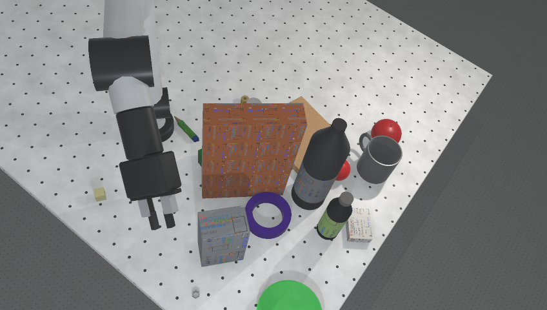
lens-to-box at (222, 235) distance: 91.8 cm
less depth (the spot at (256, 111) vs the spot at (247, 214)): the spot at (256, 111)
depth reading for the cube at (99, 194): 108.0 cm
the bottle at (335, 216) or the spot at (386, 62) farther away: the spot at (386, 62)
